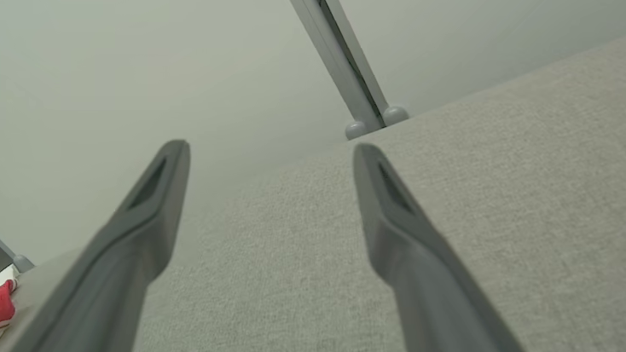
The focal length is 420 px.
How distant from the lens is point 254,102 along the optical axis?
0.73 m

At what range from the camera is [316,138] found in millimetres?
761

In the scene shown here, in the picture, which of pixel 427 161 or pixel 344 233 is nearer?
pixel 344 233

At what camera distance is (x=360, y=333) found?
0.24m

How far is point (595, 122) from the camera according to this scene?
0.962ft

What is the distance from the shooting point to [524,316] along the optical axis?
0.699ft

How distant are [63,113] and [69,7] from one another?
0.23 meters

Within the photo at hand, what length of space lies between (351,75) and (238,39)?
0.648ft

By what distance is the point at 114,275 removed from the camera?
0.07 meters

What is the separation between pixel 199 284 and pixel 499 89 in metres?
0.32

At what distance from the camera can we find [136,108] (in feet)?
2.50

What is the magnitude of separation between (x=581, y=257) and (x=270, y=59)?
0.55 m

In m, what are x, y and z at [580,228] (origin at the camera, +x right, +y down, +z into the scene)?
(0.142, 0.027, 0.236)

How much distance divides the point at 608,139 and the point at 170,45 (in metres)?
0.62

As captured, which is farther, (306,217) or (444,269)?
(306,217)

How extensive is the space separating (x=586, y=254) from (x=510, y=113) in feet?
0.51

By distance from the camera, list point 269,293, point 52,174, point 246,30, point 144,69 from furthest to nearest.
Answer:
point 52,174 > point 144,69 > point 246,30 > point 269,293

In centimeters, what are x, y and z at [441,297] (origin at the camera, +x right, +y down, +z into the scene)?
(2.0, 1.9, 7.1)

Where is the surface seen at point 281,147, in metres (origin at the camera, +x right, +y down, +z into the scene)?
(-0.059, -0.056, 0.780)

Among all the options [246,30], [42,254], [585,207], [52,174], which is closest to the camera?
[585,207]

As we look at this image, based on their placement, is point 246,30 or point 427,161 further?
point 246,30

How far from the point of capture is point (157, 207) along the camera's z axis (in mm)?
82

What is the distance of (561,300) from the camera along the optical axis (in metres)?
0.21
